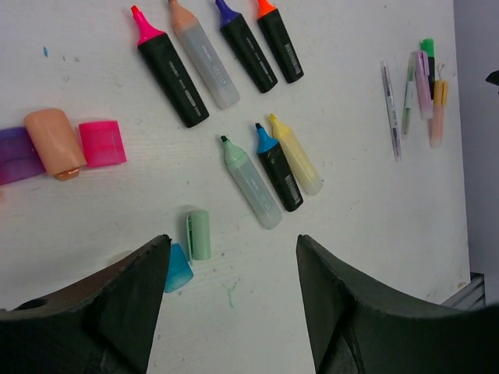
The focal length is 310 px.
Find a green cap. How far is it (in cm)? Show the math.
Location: (198, 218)
Endpoints: (197, 210), (200, 259)
Size in the image = √((200 - 197)² + (259 - 210)²) = 49 px
Actual size ≈ 4.0 cm
Distance = focal length × actual size / size in the image = 310 × 4.0 / 49 = 25.3 cm
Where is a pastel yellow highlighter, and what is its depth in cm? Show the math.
Location: (304, 171)
Endpoints: (270, 115), (317, 193)
Size in the image = √((317 - 270)² + (193 - 115)²) = 91 px
Actual size ≈ 10.2 cm
Distance = focal length × actual size / size in the image = 310 × 10.2 / 91 = 34.7 cm
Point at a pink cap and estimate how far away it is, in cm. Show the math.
Location: (101, 136)
Endpoints: (99, 122), (106, 165)
Size in the image = √((106 - 99)² + (165 - 122)²) = 44 px
Actual size ≈ 3.0 cm
Distance = focal length × actual size / size in the image = 310 × 3.0 / 44 = 21.1 cm
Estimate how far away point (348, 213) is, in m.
0.40
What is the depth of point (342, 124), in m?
0.40
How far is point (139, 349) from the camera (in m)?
0.10
